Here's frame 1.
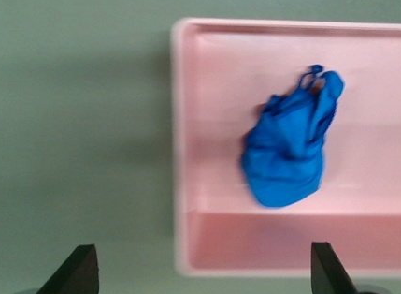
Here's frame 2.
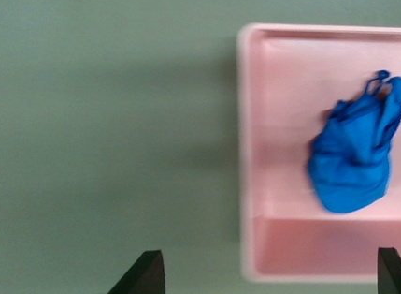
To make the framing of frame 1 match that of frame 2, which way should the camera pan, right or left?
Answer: Left.
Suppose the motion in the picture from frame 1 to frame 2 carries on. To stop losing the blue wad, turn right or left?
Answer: Right.
